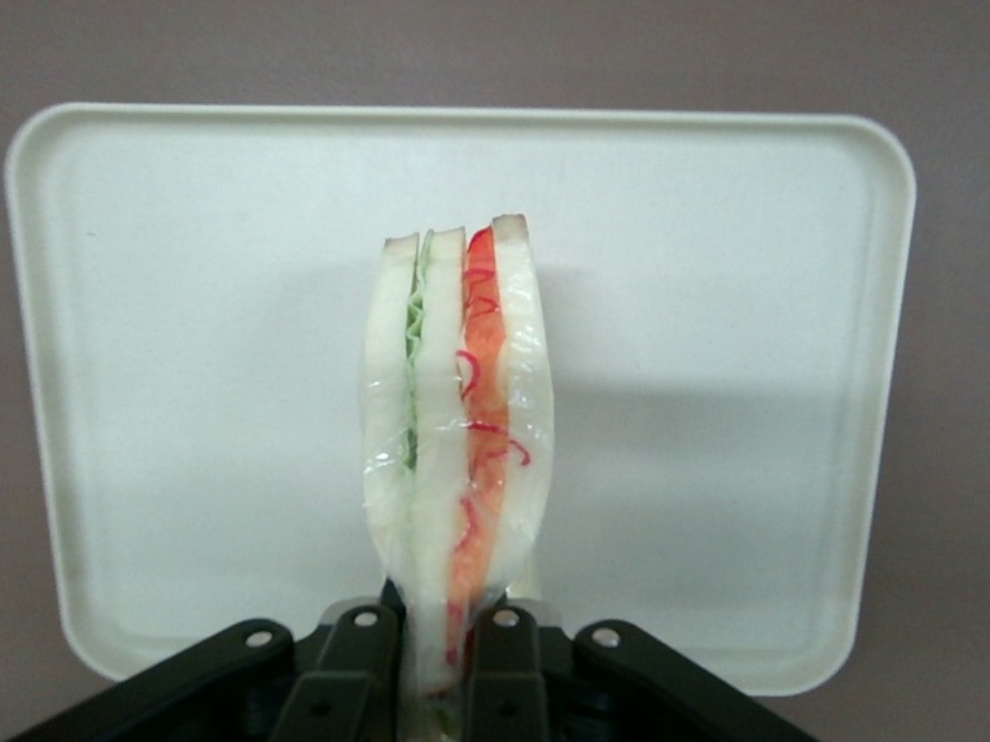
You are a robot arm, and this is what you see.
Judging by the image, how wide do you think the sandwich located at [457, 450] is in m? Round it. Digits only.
0.04
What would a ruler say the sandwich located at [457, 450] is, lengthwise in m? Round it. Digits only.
0.11
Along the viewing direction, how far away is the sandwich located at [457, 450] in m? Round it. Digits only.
0.14
